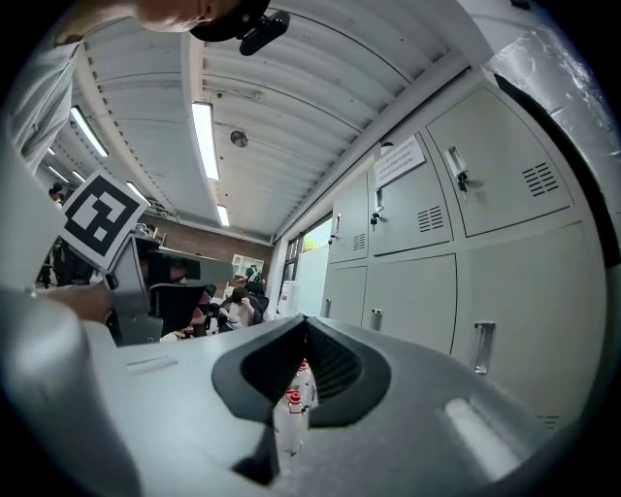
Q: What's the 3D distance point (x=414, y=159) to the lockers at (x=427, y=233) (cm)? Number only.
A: 26
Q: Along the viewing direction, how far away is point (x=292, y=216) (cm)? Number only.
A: 336
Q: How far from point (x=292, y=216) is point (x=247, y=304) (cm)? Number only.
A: 224
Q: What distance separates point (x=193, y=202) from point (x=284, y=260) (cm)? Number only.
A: 306
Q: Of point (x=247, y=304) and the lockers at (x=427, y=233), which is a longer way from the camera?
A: point (x=247, y=304)
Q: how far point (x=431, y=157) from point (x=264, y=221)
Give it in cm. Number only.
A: 413
